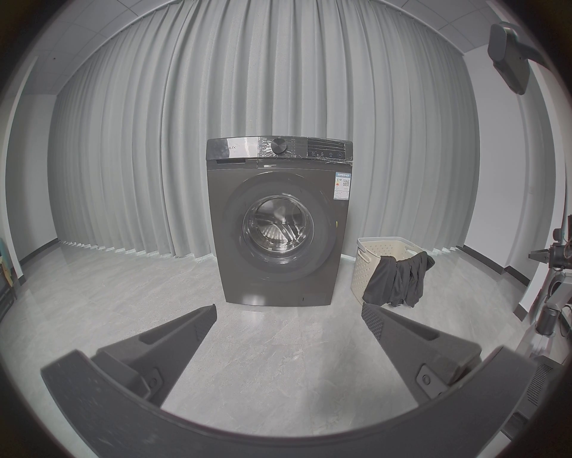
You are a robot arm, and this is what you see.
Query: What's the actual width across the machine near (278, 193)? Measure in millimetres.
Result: 590
